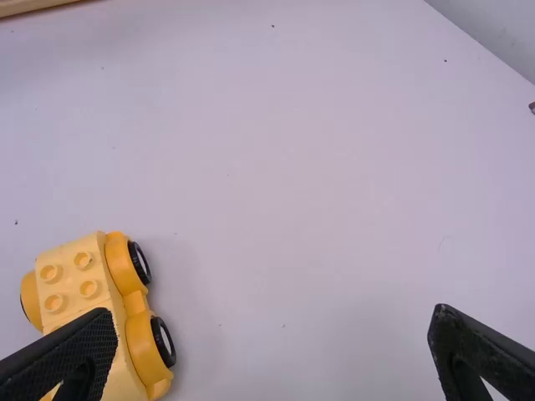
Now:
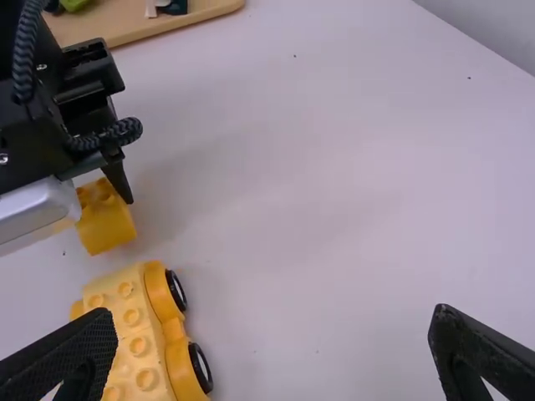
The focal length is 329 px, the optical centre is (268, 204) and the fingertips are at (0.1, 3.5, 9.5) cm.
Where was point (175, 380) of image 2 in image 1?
[136, 354]
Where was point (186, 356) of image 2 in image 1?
[148, 330]
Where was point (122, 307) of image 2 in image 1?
[79, 279]
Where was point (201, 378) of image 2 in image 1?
[163, 352]
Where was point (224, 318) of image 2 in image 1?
[189, 292]
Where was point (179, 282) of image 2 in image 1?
[142, 254]
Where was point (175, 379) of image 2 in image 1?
[136, 353]
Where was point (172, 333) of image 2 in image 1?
[134, 307]
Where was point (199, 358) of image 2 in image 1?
[162, 332]
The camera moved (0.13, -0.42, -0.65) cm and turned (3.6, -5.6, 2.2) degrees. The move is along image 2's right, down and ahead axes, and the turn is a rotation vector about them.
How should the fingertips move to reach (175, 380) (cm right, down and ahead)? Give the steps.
In image 1: (136, 354)
Lens distortion: small
Without the rotation = (136, 354) rotated by (-3.6, 5.6, -2.2) degrees = (175, 379)
Parallax in y = 379 − 380 = -1 px, too small to triangulate
Estimated depth ≈ 15.7 cm
Right of the camera = (x − centre x) × depth / focal length = (175 − 268) × 15.7 / 329 = -4.4 cm
Down from the camera = (y − centre y) × depth / focal length = (380 − 204) × 15.7 / 329 = 8.4 cm
Offset = (right, down, depth) − fingertips = (-4.4, 8.4, 15.7) − (0.1, 3.5, 9.5) = (-4.5, 4.9, 6.2) cm
Between the fingers? no
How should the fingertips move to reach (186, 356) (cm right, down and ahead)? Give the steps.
In image 1: (148, 330)
Lens distortion: small
Without the rotation = (148, 330) rotated by (-3.6, 5.6, -2.2) degrees = (186, 354)
Parallax in y = 354 − 356 = -2 px, too small to triangulate
Estimated depth ≈ 16.4 cm
Right of the camera = (x − centre x) × depth / focal length = (186 − 268) × 16.4 / 329 = -4.1 cm
Down from the camera = (y − centre y) × depth / focal length = (356 − 204) × 16.4 / 329 = 7.6 cm
Offset = (right, down, depth) − fingertips = (-4.1, 7.6, 16.4) − (0.1, 3.5, 9.5) = (-4.2, 4.1, 6.9) cm
Between the fingers? no
